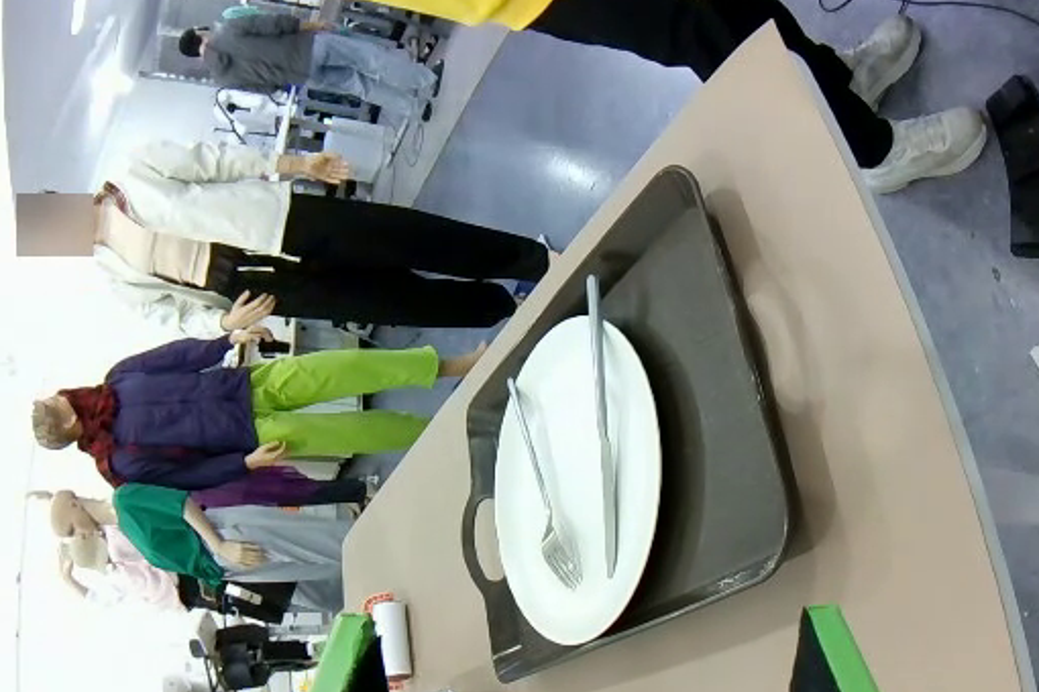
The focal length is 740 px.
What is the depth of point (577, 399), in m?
0.591
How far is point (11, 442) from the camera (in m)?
3.916
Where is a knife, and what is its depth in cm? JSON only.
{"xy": [593, 283], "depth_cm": 53.9}
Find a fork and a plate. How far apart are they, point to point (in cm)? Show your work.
Fork: pixel (557, 552), depth: about 59.8 cm
Plate: pixel (567, 617), depth: about 57.2 cm
Gap across the image: about 5.0 cm
Depth gap = 59.8 - 57.2 = 2.6 cm
Total distance = sqrt(gap across the image^2 + depth gap^2) = sqrt(5.0^2 + 2.6^2) = 5.6 cm
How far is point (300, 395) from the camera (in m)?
2.584
